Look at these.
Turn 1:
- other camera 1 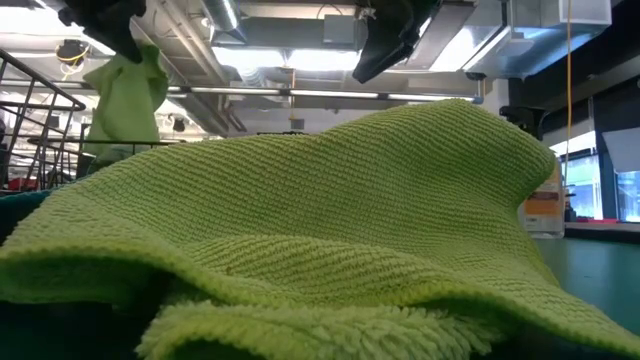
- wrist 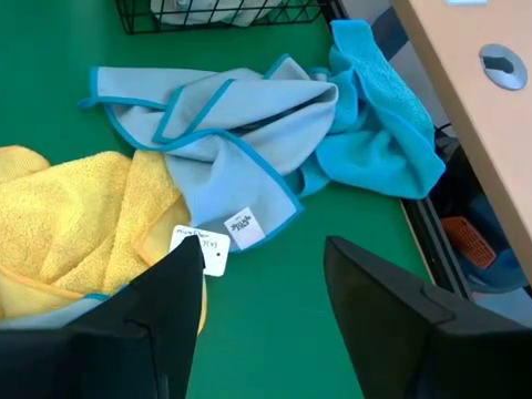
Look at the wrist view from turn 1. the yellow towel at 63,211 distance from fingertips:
9 inches.
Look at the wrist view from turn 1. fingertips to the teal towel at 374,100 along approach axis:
12 inches.
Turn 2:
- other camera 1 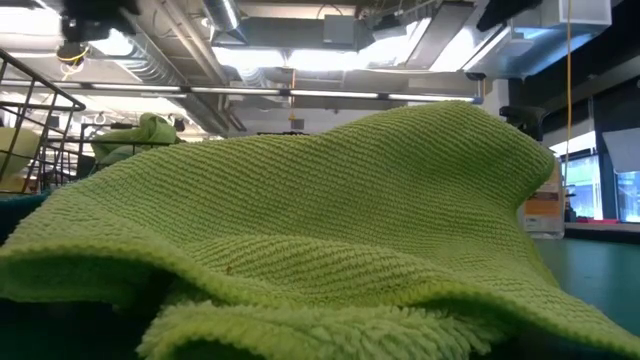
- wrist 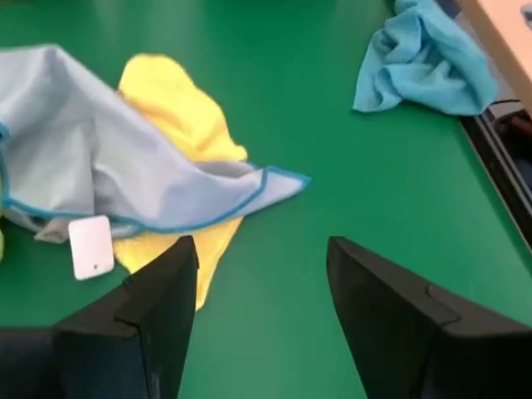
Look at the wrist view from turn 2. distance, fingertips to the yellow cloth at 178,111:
11 inches.
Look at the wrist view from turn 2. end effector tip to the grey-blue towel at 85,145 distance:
10 inches.
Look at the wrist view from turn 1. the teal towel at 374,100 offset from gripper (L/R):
Right: 6 inches.
